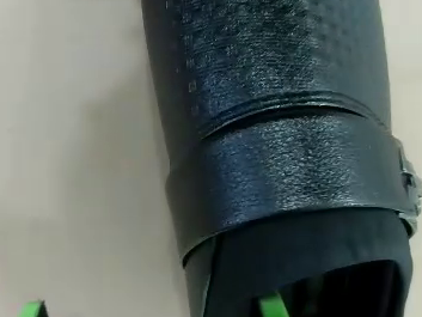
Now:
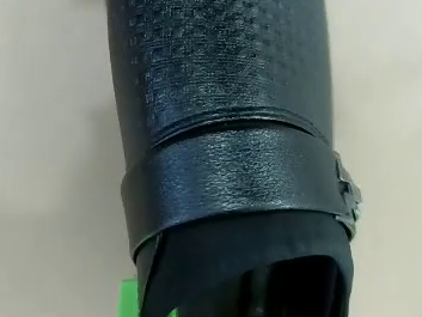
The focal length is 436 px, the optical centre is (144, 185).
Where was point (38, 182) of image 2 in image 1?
[49, 174]
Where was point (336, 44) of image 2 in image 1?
hidden
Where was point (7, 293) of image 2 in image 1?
[10, 293]
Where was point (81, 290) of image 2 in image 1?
[92, 291]
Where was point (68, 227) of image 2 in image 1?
[80, 224]
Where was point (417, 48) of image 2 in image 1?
out of view
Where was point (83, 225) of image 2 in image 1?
[96, 222]
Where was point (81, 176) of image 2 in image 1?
[97, 169]
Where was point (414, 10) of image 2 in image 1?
out of view
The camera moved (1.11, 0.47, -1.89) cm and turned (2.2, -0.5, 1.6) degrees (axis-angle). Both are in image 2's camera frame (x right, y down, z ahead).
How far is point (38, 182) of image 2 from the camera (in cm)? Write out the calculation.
Match in image 1: (49, 174)
Lens distortion: small
With the camera's turn undone = (49, 174) rotated by (-2.2, 0.5, -1.6) degrees = (53, 193)
Shift in x = 53 − 38 = 15 px
Pixels from centre = 53 − 144 = -91 px
Depth = (focal length × move right − pixels from centre × move ahead) ÷ shift = (436 × 1.11 − (-91) × (-1.89)) ÷ 15 = (483.96 − 171.99) ÷ 15 = 311.97 ÷ 15 = 20.8 cm
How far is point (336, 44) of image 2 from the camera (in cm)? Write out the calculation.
Match in image 1: hidden, so can't triangulate
Estimated depth ≈ 18.1 cm
